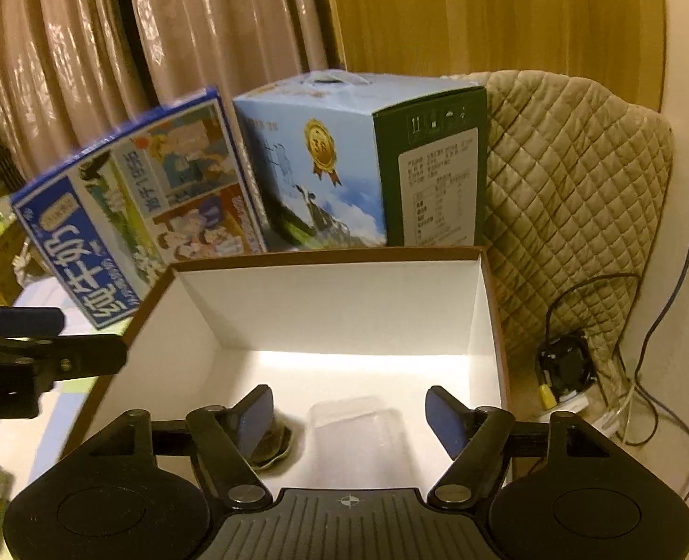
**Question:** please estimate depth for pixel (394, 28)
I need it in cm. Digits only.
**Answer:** 34.6

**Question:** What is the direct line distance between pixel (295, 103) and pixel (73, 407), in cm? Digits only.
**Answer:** 41.4

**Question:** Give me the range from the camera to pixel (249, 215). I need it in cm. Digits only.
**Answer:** 40.5

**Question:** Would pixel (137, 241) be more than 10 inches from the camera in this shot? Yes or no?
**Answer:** yes

